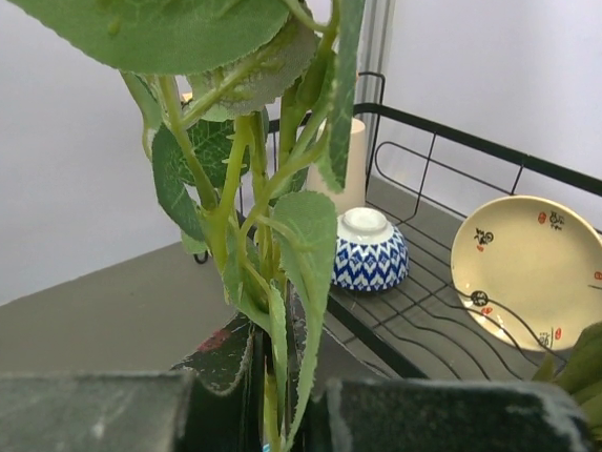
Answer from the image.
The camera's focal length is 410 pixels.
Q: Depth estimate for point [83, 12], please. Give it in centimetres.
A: 6.5 cm, roughly.
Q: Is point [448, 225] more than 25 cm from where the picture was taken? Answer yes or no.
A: yes
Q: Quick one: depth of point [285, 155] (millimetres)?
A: It's roughly 91 mm from the lens.
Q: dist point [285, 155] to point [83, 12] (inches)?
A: About 1.8 in, straight-line.
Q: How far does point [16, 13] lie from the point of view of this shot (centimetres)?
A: Somewhere near 38.7 cm.
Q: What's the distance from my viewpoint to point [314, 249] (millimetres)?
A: It's 78 mm away.
